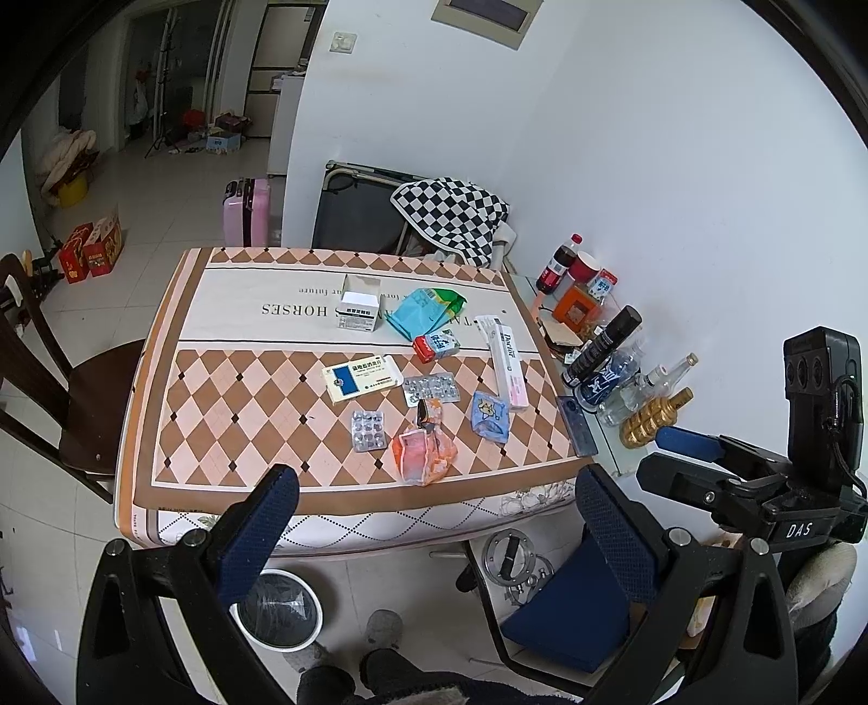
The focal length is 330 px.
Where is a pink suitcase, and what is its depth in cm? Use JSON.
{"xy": [247, 212], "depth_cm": 125.6}
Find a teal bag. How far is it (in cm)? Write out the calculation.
Location: (426, 315)
Endpoints: (414, 291), (439, 329)
Span in pixels = sqrt((439 - 414)^2 + (329 - 291)^2) = 45 px
Actual span: about 10.5 cm
Depth = focal length * actual span / span in pixels = 330 * 10.5 / 45 = 77.0 cm
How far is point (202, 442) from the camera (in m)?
0.43
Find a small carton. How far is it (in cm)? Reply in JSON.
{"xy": [437, 346], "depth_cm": 67.5}
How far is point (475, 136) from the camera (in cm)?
115.3
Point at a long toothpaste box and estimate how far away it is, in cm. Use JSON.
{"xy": [509, 361], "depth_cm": 70.9}
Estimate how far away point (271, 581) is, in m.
0.74
